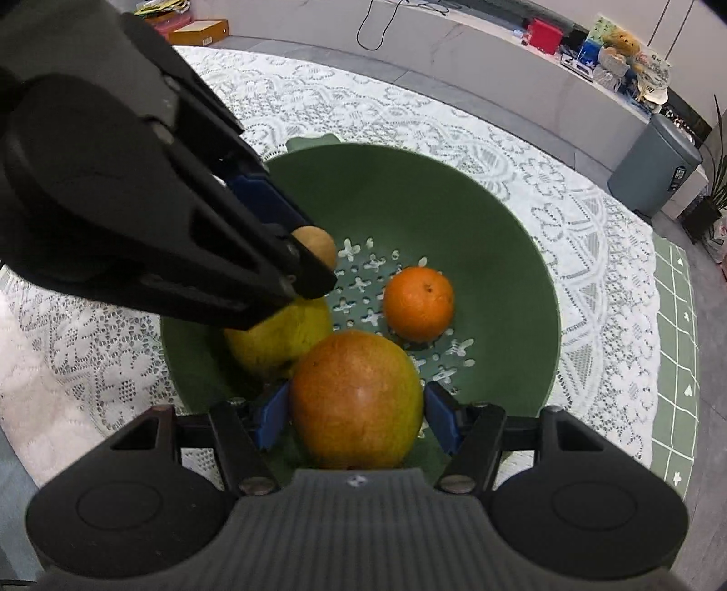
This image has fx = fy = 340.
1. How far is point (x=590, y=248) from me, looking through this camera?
29.0cm
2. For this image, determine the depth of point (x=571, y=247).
28.8cm
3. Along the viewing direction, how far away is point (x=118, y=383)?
19.4cm
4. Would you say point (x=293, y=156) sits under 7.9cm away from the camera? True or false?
False
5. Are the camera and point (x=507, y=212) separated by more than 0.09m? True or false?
True
